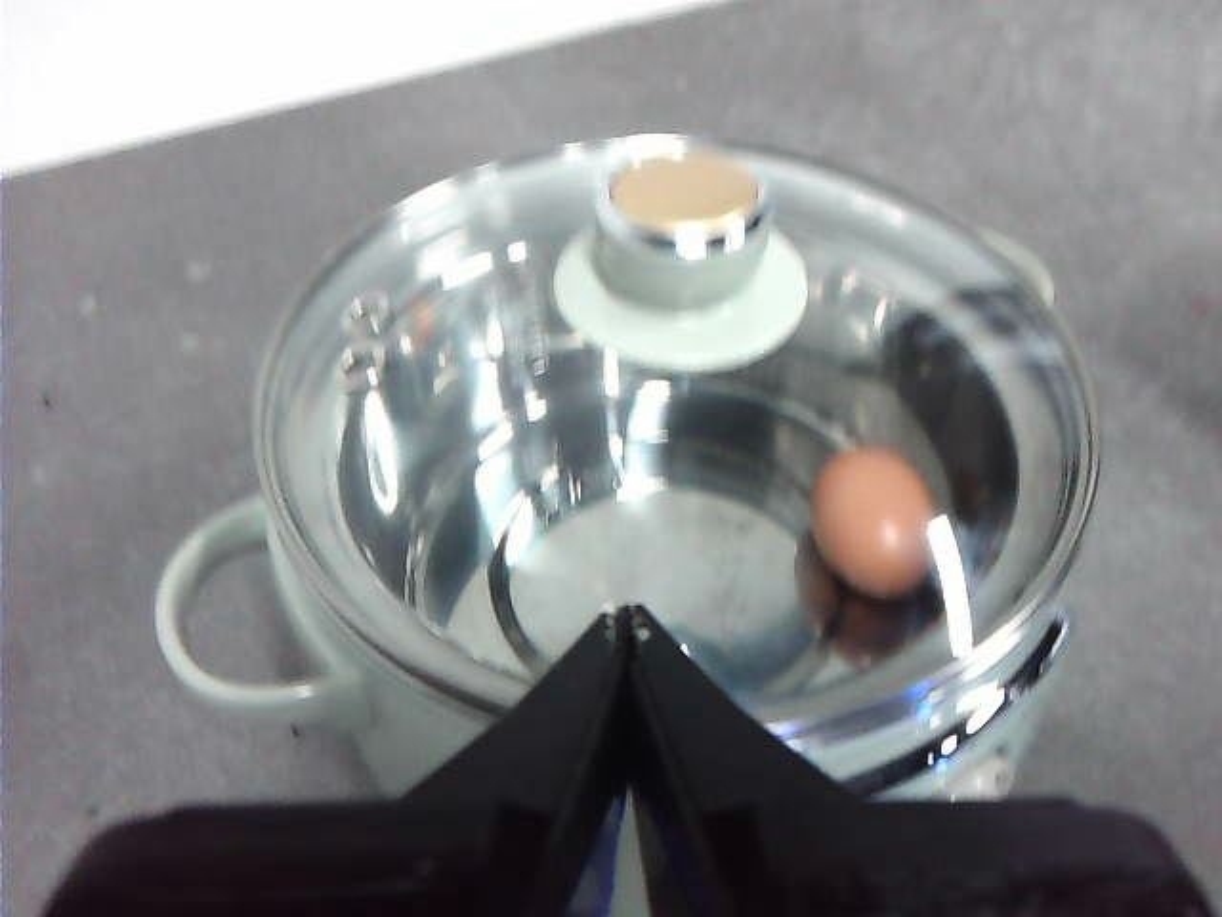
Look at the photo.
So how far is the egg @ (871, 505) from the lid @ (770, 497)? I need it in inches. 2.7 inches
Distance of the lid @ (770, 497) from the lens? I need it in inches. 14.2 inches
How broad is the egg @ (871, 505)? I need it in inches. 1.6 inches
